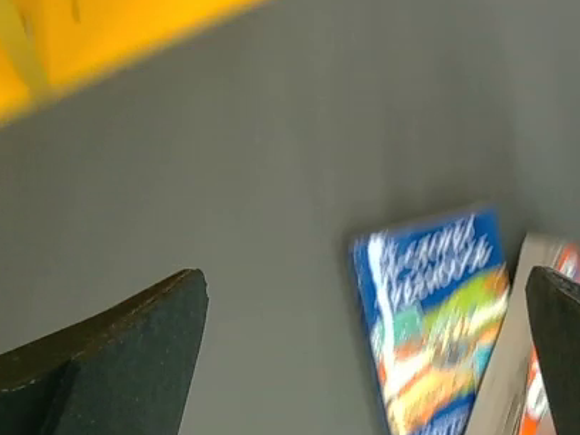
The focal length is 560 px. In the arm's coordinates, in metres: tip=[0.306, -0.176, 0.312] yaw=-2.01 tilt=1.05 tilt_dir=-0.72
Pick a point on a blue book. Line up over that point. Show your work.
Blue book: at (431, 276)
Where the gripper would land: (202, 276)
Gap right in the picture ~ 0.179 m
Gap up in the picture ~ 0.000 m
Picture right, in the arm's axes = (cos(yaw), sin(yaw)) = (cos(-2.01), sin(-2.01)) = (-0.425, -0.905)
Picture up, in the arm's axes = (-sin(yaw), cos(yaw)) = (0.905, -0.425)
Move = gap right * picture right + gap up * picture up = 0.179 * (-0.425, -0.905) + 0.000 * (0.905, -0.425) = (-0.076, -0.162) m
New position = tip + move = (0.306, -0.176) + (-0.076, -0.162) = (0.230, -0.338) m
Length of the move = sqrt((-0.076)**2 + (-0.162)**2) = 0.179 m
Lined up before moving (within 0.02 m)? 0.179 >= 0.02, so no
